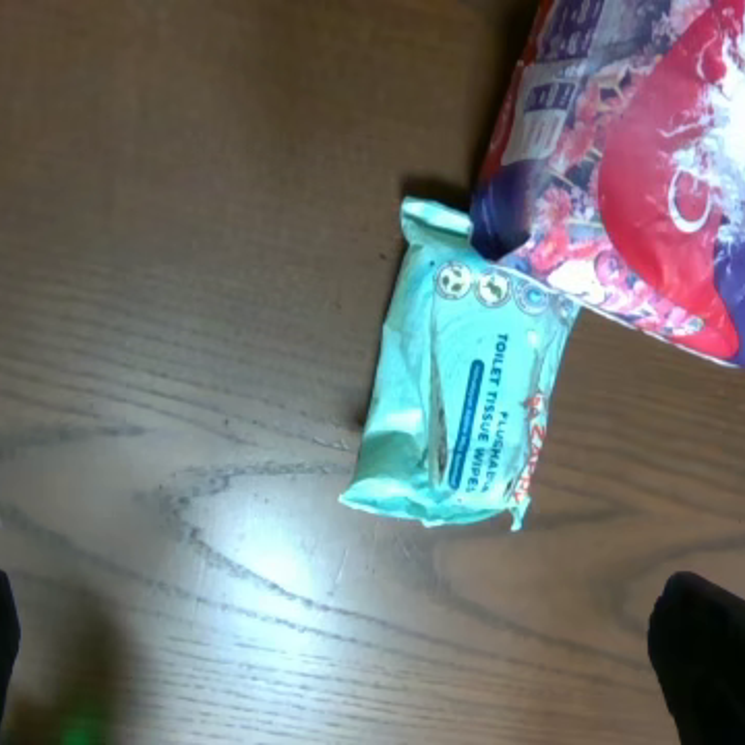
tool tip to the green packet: 6.7 inches
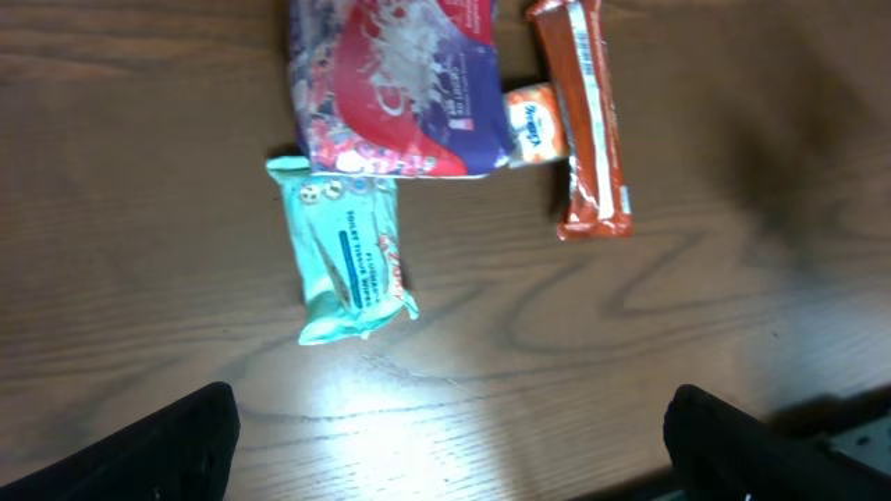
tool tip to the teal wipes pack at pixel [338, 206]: 8.1 inches
